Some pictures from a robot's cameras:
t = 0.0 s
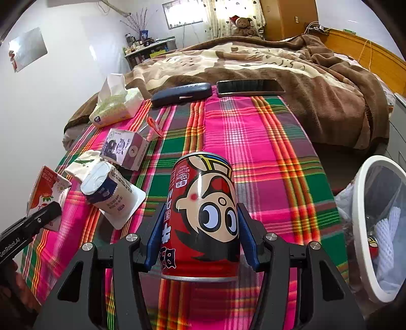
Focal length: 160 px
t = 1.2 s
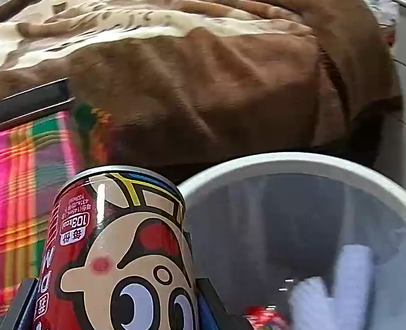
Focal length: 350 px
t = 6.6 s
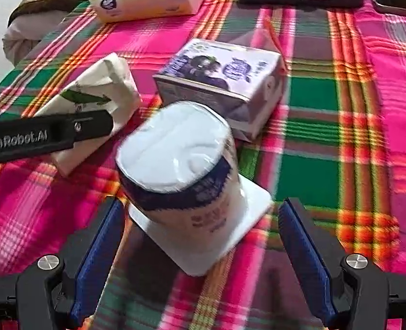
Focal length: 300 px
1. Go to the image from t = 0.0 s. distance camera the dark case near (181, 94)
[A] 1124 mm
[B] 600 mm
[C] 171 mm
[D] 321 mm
D
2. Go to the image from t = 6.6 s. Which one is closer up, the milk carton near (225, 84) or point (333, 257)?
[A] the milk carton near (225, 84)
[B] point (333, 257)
B
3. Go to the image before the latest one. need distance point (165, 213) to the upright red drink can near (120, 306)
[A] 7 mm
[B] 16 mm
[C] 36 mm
C
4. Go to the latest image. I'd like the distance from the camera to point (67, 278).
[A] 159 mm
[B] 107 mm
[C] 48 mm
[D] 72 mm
D
